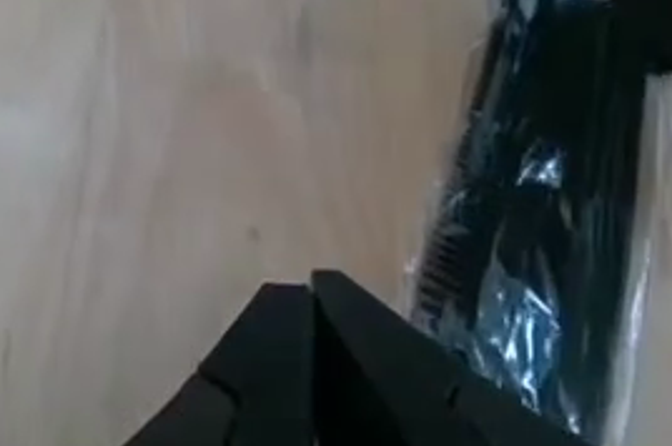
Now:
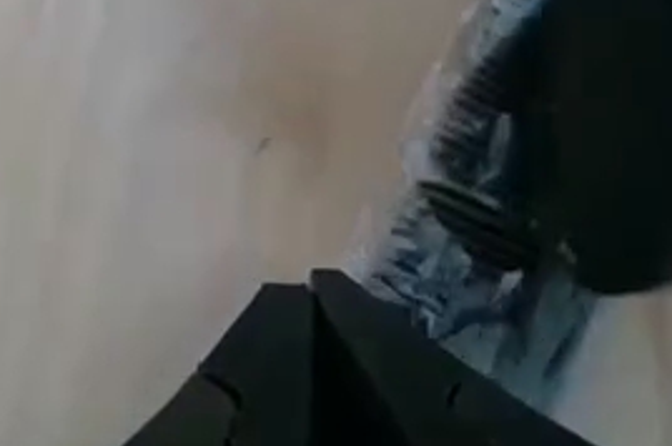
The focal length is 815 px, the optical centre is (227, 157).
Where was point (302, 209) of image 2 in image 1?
hidden
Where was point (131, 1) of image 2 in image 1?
[181, 174]
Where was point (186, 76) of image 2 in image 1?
[242, 260]
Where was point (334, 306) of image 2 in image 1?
on the gripper
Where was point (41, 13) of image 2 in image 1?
[84, 184]
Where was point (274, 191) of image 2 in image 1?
hidden
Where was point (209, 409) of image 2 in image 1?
on the gripper
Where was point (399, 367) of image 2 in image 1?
on the gripper
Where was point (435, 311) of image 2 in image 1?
out of view
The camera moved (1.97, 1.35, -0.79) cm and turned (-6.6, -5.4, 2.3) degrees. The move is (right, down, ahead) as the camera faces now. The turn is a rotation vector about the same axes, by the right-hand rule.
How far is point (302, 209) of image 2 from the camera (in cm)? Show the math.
In image 1: hidden, so can't triangulate
Estimated depth ≈ 11.8 cm
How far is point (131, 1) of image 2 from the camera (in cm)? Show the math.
In image 1: (181, 174)
Lens distortion: small
Corrected for the turn = (181, 174) rotated by (6.6, 5.4, -2.3) degrees = (257, 80)
Parallax in x = 257 - 131 = 126 px
Pixels from centre = 257 - 227 = 30 px
Depth = (focal length · move right - pixels from centre · move ahead) / parallax = (815 · 1.97 - 30 · (-0.79)) / 126 = (1605.55 - (-23.7)) / 126 = 1629.25 / 126 = 12.9 cm
